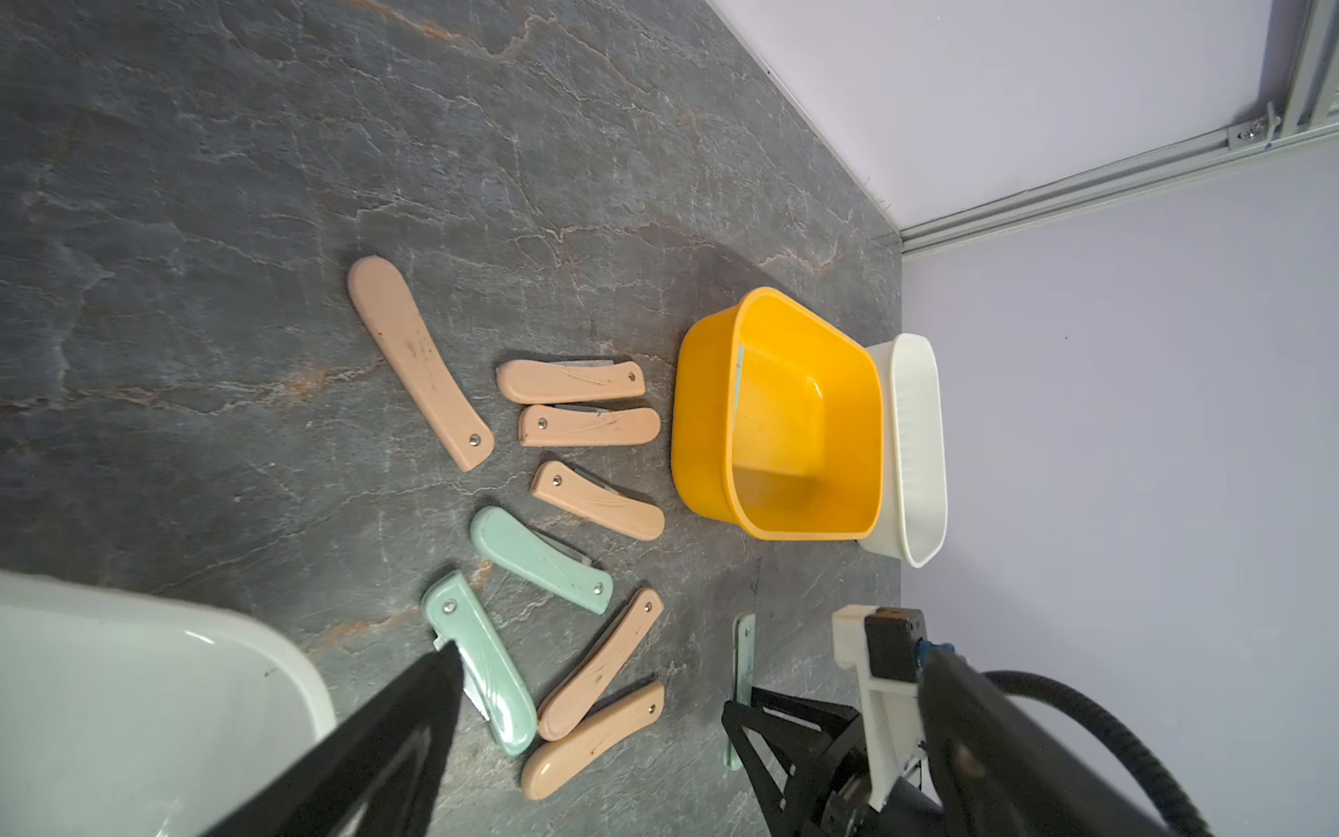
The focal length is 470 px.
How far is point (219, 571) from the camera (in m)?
0.174
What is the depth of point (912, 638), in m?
0.242
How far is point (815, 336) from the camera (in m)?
0.402
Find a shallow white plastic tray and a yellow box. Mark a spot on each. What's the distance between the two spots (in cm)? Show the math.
Shallow white plastic tray: at (899, 518), depth ≈ 48.6 cm
Yellow box: at (778, 399), depth ≈ 44.7 cm
Offset in the image plane ≈ 17.6 cm
Depth offset = 48.6 - 44.7 = 3.9 cm
Distance = √(offset in the image plane² + depth offset²) = √(17.6² + 3.9²) = 18.0 cm
